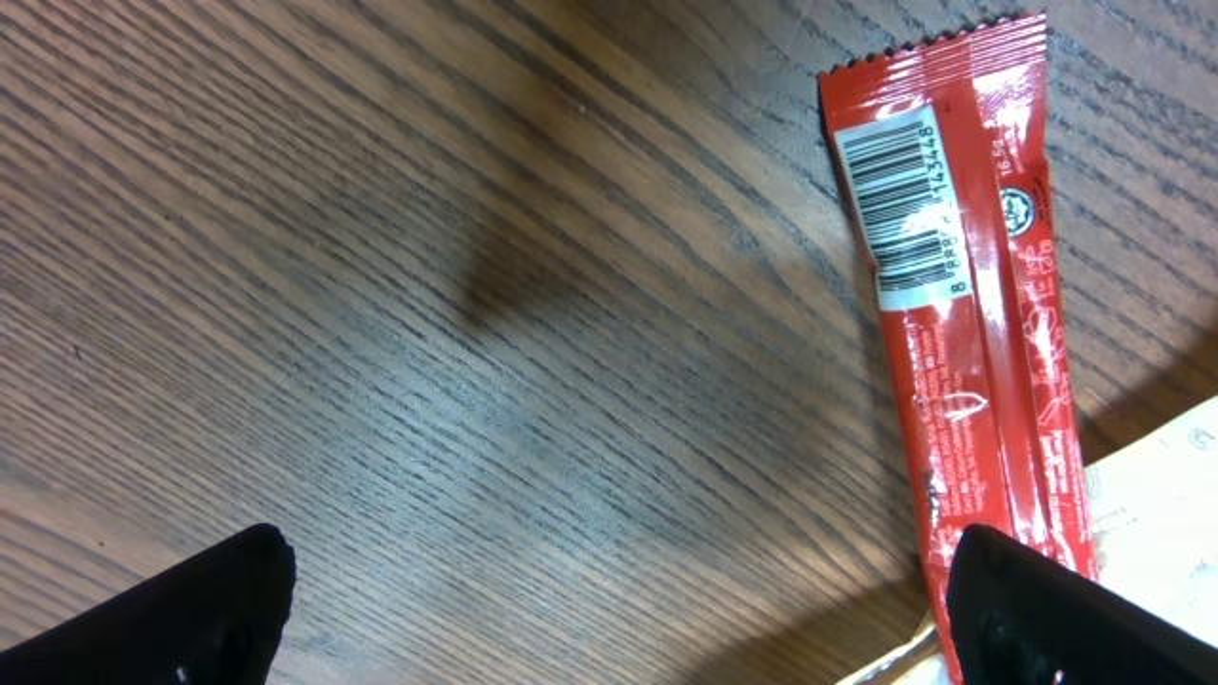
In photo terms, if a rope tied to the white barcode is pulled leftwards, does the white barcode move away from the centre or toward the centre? Toward the centre
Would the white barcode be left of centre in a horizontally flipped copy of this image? Yes
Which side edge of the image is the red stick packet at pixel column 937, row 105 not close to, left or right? Left
